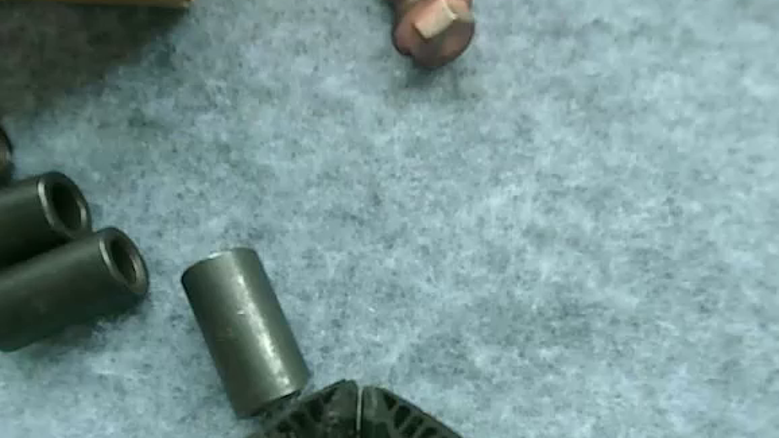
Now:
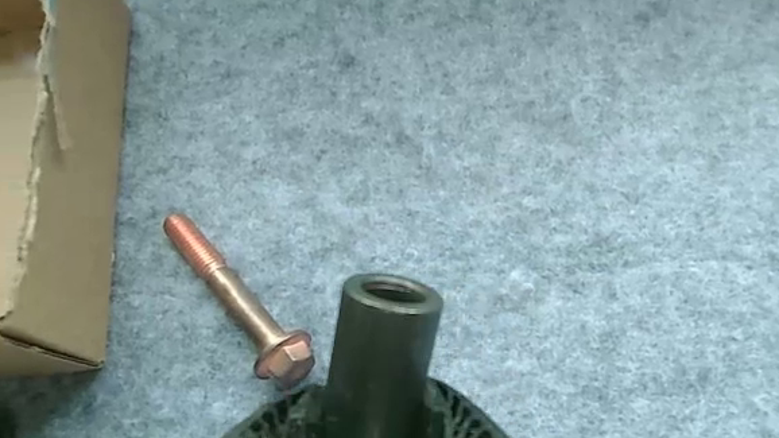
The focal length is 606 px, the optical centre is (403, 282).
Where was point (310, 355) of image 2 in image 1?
[471, 21]
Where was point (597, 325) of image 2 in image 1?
out of view
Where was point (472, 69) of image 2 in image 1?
out of view
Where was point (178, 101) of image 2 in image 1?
out of view
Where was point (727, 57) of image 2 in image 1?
out of view
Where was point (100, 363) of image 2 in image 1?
out of view
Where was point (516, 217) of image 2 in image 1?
out of view
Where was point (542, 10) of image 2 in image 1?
out of view
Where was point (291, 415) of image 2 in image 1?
on the gripper
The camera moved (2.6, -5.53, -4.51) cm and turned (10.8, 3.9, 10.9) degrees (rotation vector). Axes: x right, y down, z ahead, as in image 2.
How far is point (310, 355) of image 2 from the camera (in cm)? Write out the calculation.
Match in image 1: (471, 21)
Lens distortion: small
Corrected for the turn = (471, 21) rotated by (-10.8, -3.9, -10.9) degrees = (390, 144)
Shift in y = 144 - 355 = -211 px
Pixels from centre = 144 - 282 = -138 px
Depth = (focal length × move down - pixels from centre × move ahead) / shift = (606 × (-5.53) - (-138) × (-4.51)) / (-211) = (-3351.18 - 622.38) / (-211) = -3973.56 / (-211) = 18.8 cm
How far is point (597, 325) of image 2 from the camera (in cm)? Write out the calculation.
Match in image 1: out of view, so can't triangulate
Depth by eye ≈ 19.6 cm
